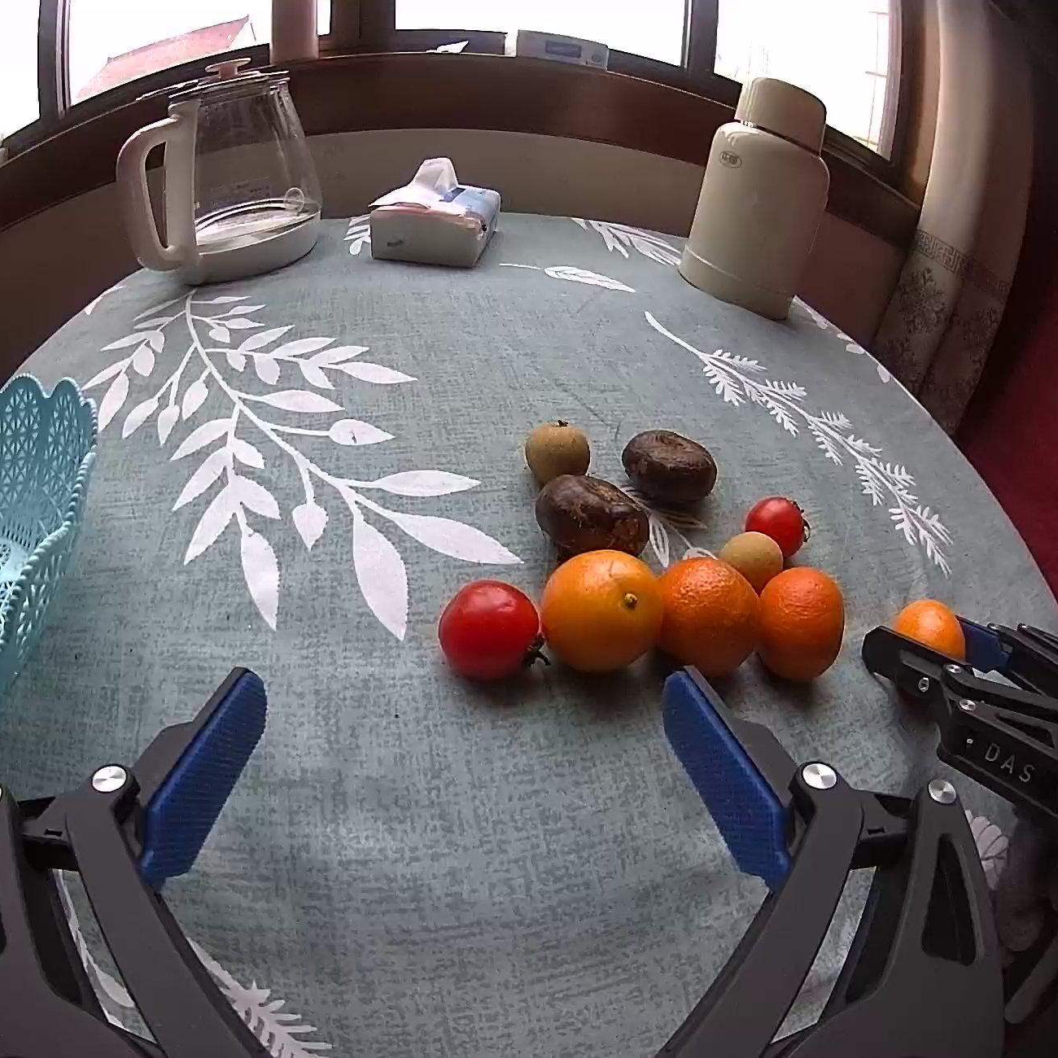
After turning the image 90 degrees counterclockwise, is the red tomato at pixel [489, 627] below or above the cream flask?
[A] above
[B] below

B

If the cream flask were pushed straight away from the red tomato at pixel [489, 627], which way would it move from the camera's view, left or right?
[A] left
[B] right

B

If the camera faces along -z, as in OpenGL, which would have the smaller z coordinate, the cream flask or the red tomato at pixel [489, 627]?
[A] the cream flask
[B] the red tomato

A

If the only one of the red tomato at pixel [489, 627] and the cream flask left unmoved is the one nearest the lens, is the cream flask left unmoved?
[A] yes
[B] no

B

In standard image coordinates, where y grows downward, which of the red tomato at pixel [489, 627] or the cream flask has the smaller y value?
[A] the red tomato
[B] the cream flask

B

